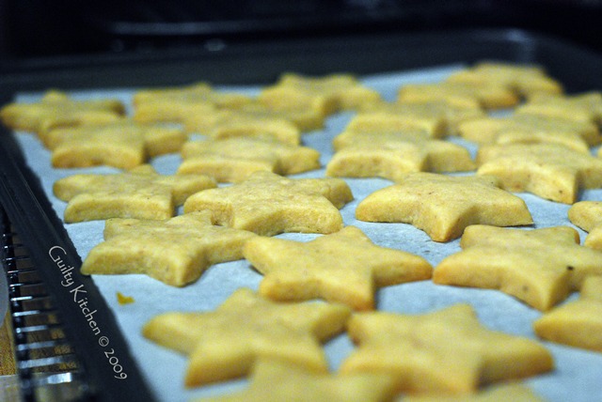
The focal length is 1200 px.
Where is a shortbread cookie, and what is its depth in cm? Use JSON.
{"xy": [441, 351], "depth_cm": 37.2}
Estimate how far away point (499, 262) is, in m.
0.43
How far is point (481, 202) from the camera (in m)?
0.49
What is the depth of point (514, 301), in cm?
42.8
